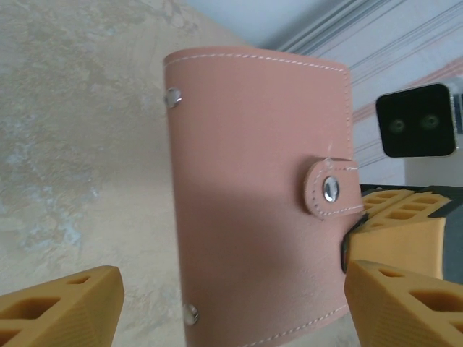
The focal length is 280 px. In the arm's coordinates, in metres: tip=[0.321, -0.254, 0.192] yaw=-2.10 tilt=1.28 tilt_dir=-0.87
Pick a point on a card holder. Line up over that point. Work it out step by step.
Card holder: pixel (253, 181)
Where the gripper would land: (231, 274)
Offset right in the image ≈ -0.008 m (measured in the arm's xy plane; from this camera angle, the point appears right of the landing spot)
Offset up in the image ≈ 0.026 m
Image right, in the arm's axes = (cos(yaw), sin(yaw)) = (cos(-2.10), sin(-2.10)) = (-0.505, -0.863)
Image up, in the arm's axes = (-sin(yaw), cos(yaw)) = (0.863, -0.505)
Move = offset right × image right + offset up × image up = -0.008 × (-0.505, -0.863) + 0.026 × (0.863, -0.505) = (0.026, -0.006) m
Target = tip + move = (0.321, -0.254) + (0.026, -0.006) = (0.347, -0.260) m
Distance to move = √(0.026² + (-0.006)²) = 0.027 m
Lined up to begin with (within 0.02 m)? 0.027 ≥ 0.02, so no
